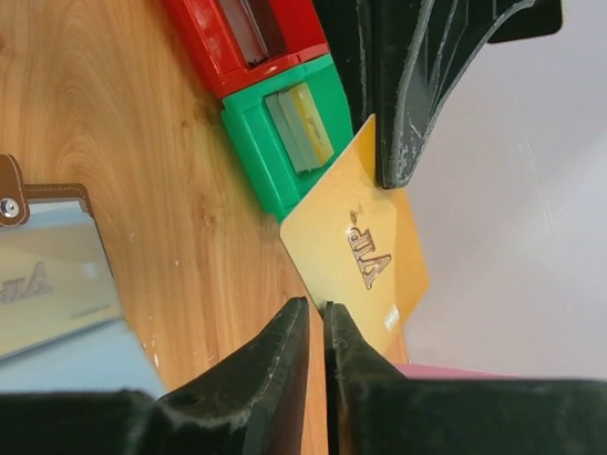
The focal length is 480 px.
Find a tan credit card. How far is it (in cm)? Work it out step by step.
Location: (20, 283)
Opposite edges: (2, 232), (39, 343)
Apparent span = √((39 − 2)² + (343 − 232)²) = 117 px
True span ≈ 5.4 cm
Distance = focal length × true span / apparent span = 480 × 5.4 / 117 = 22.2 cm
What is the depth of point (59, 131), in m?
0.272
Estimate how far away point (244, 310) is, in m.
0.392
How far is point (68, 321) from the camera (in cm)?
23.9
